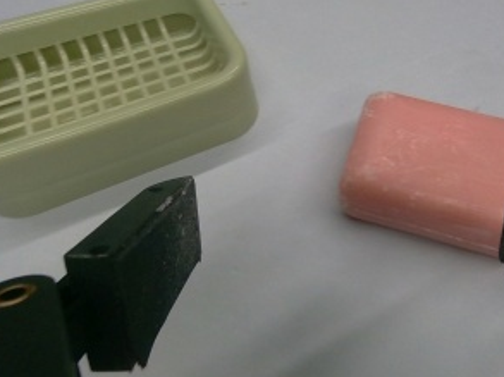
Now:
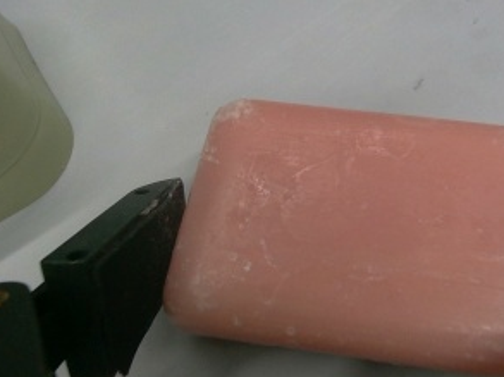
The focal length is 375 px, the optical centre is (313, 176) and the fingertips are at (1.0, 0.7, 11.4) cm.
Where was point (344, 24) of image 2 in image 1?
[430, 68]
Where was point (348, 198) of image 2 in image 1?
[445, 144]
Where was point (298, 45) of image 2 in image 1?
[400, 76]
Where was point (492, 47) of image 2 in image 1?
out of view
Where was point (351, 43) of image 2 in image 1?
[434, 80]
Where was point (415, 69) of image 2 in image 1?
[474, 100]
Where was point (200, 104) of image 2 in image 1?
[338, 100]
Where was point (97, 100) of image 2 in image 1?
[272, 90]
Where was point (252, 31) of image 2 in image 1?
[370, 64]
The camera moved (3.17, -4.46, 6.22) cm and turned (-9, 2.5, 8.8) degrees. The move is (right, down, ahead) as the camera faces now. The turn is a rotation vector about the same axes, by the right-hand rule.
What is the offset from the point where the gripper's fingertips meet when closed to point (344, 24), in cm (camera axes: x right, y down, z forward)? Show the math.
Same point in image 1: (430, 68)
Lens distortion: small
Without the rotation = (430, 68) rotated by (9, -2.5, -8.8) degrees = (396, -14)
Disparity in x = 396 - 344 = 52 px
Pixels from centre = 396 - 313 = 83 px
Depth = (focal length * move right - pixels from centre * move ahead) / disparity = (375 * 3.17 - 83 * 6.22) / 52 = (1188.75 - 516.26) / 52 = 672.49 / 52 = 12.9 cm
Right of the camera = (x - centre x) * depth / focal length = (344 - 313) * 12.9 / 375 = 1.1 cm
Down from the camera = (y - centre y) * depth / focal length = (24 - 176) * 12.9 / 375 = -5.2 cm
From the fingertips = (right, down, depth) - fingertips = (1.1, -5.2, 12.9) - (1.0, 0.7, 11.4) = (0.1, -5.9, 1.5) cm
Between the fingers? no
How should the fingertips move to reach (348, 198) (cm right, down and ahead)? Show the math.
Same point in image 1: (445, 144)
Lens distortion: small
Without the rotation = (445, 144) rotated by (9, -2.5, -8.8) degrees = (420, 65)
Disparity in y = 65 - 198 = -133 px
Pixels from centre = 65 - 176 = -111 px
Depth = (focal length * move down - pixels from centre * move ahead) / disparity = (375 * (-4.46) - (-111) * 6.22) / (-133) = (-1672.5 - (-690.42)) / (-133) = -982.08 / (-133) = 7.4 cm
Right of the camera = (x - centre x) * depth / focal length = (348 - 313) * 7.4 / 375 = 0.7 cm
Down from the camera = (y - centre y) * depth / focal length = (198 - 176) * 7.4 / 375 = 0.4 cm
From the fingertips = (right, down, depth) - fingertips = (0.7, 0.4, 7.4) - (1.0, 0.7, 11.4) = (-0.3, -0.3, -4.0) cm
Between the fingers? maybe
